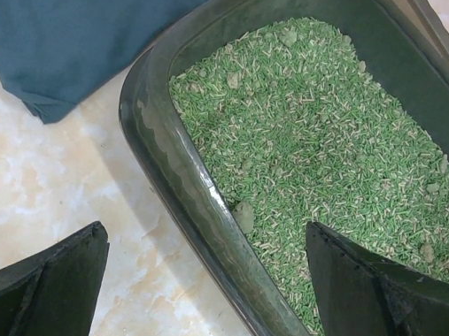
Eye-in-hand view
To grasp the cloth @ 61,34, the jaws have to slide left.
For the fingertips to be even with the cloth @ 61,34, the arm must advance 21.4 cm.
